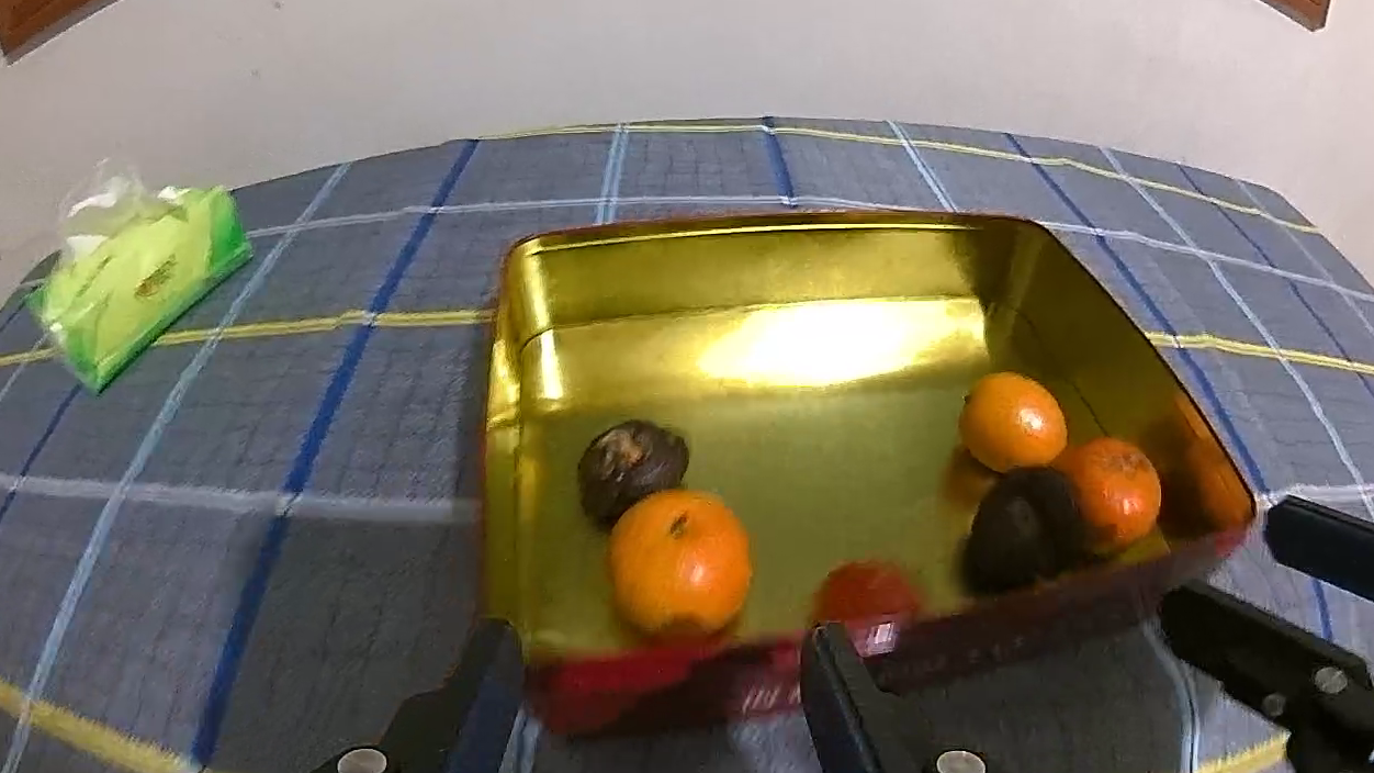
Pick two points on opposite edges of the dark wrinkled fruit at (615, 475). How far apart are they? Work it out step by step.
Physical size ~ 3.8 cm
Edges: (580, 498), (679, 435)
Apparent size = sqrt((679 - 580)**2 + (498 - 435)**2) = 117 px
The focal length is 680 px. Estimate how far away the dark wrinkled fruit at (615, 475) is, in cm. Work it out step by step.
Distance = focal length * physical size / apparent size = 680 * 3.8 / 117 = 22.1 cm
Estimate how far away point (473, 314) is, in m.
0.30
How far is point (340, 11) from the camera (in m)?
0.45
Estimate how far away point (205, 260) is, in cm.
32.0
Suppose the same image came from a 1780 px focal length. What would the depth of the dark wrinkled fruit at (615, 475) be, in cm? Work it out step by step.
Distance = focal length * physical size / apparent size = 1780 * 3.8 / 117 = 57.8 cm
